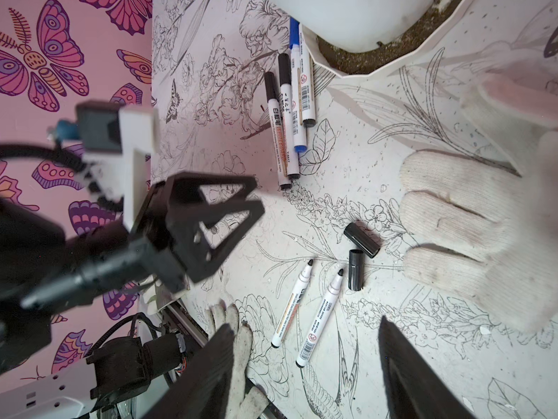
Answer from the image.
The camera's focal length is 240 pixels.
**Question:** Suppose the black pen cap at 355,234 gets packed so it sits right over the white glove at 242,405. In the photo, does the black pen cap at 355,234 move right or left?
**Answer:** left

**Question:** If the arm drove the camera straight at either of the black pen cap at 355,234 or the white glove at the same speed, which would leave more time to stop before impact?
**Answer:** the white glove

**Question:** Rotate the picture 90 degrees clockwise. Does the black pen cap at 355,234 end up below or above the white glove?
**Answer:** below

